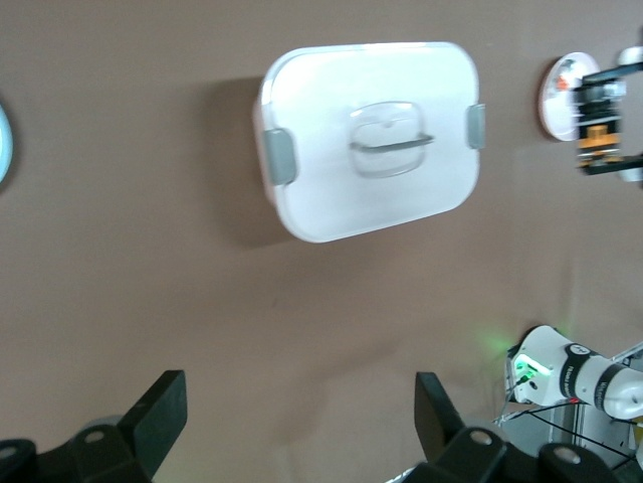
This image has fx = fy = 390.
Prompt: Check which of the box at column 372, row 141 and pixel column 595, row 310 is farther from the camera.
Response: From the camera's viewpoint, the farther of the box at column 372, row 141 and pixel column 595, row 310 is pixel column 595, row 310.

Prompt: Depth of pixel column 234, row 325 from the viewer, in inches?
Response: The distance from the camera to pixel column 234, row 325 is 25.7 inches.

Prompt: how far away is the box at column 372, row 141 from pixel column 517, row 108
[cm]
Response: Pixel column 517, row 108 and the box at column 372, row 141 sit about 48.4 centimeters from each other.

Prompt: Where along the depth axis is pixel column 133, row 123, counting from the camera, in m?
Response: The depth of pixel column 133, row 123 is 0.527 meters.

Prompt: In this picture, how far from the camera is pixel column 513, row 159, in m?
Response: Measured from the camera, pixel column 513, row 159 is 0.846 meters away.

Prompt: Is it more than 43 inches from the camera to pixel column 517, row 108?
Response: no

